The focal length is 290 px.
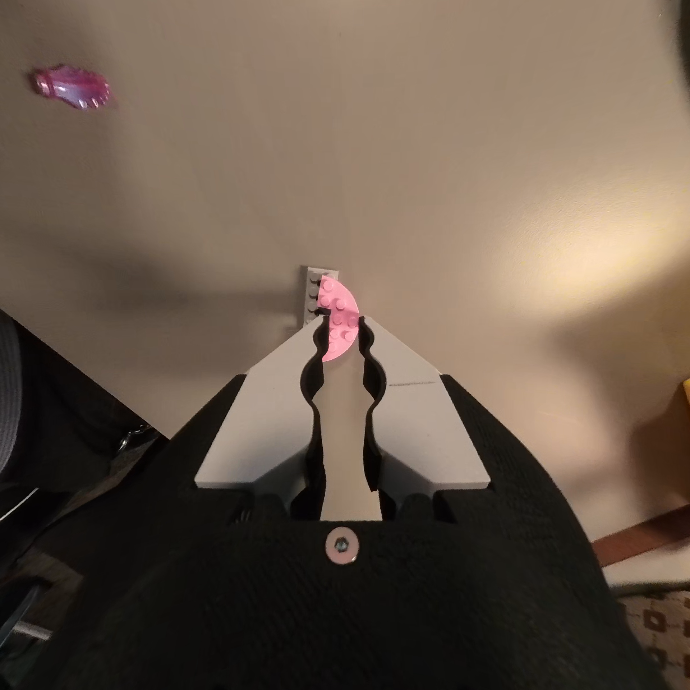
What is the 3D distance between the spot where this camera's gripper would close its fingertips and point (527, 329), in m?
0.110

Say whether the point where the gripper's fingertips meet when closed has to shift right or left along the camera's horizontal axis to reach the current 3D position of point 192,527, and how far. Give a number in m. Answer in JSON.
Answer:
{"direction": "left", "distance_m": 0.029}

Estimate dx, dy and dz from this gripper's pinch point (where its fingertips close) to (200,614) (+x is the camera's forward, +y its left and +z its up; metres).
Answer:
(-0.111, 0.021, -0.053)

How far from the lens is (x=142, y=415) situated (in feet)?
0.612

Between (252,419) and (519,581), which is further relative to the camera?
(252,419)

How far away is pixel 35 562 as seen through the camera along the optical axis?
1233 mm

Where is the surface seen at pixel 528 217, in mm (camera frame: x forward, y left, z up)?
(146, -92, 64)

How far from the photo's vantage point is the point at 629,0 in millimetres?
113

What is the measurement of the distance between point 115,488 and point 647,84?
51.1cm

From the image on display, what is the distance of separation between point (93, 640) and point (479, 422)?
0.084m

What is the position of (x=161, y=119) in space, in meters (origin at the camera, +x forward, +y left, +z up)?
(0.123, 0.078, 0.096)

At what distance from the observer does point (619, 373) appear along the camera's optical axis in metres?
0.187

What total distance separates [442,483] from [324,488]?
0.589 ft

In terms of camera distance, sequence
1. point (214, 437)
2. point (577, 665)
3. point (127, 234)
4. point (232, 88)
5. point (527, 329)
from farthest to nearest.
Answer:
point (527, 329) > point (127, 234) > point (232, 88) > point (214, 437) > point (577, 665)

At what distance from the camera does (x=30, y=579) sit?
1236 millimetres

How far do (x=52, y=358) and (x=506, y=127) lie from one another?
354 millimetres

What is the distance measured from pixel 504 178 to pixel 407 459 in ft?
0.461

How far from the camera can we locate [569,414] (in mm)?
200

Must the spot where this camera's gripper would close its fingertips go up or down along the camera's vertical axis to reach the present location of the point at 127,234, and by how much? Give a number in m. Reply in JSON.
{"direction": "up", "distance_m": 0.041}

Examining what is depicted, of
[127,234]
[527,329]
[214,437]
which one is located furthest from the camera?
[527,329]

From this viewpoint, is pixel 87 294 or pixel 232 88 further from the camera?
pixel 87 294

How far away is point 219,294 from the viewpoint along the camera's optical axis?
0.156 m

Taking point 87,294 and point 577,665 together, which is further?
point 87,294

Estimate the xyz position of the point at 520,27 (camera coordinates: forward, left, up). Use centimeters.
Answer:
(11.5, -7.0, 12.6)

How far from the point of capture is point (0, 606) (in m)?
1.152

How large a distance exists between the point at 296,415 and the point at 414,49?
0.491ft

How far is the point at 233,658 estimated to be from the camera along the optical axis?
3.9 centimetres
